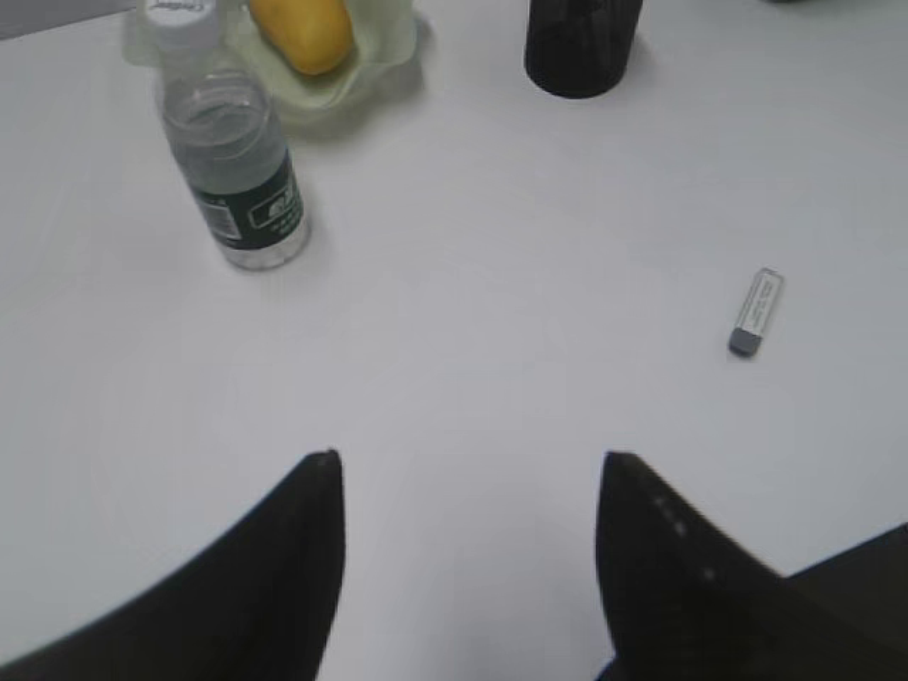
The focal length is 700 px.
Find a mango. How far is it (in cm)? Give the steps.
Location: (301, 31)
Opposite edges: (264, 38), (352, 38)
Size in the image = 352 - 264 = 88 px
Physical size ≈ 6.6 cm
Distance = focal length × physical size / size in the image = 700 × 6.6 / 88 = 52.5 cm
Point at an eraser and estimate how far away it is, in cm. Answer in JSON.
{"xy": [756, 309], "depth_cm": 41.4}
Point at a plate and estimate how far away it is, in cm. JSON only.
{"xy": [372, 70], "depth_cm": 47.5}
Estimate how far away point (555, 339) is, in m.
0.415
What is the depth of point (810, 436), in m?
0.386
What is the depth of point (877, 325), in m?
0.420
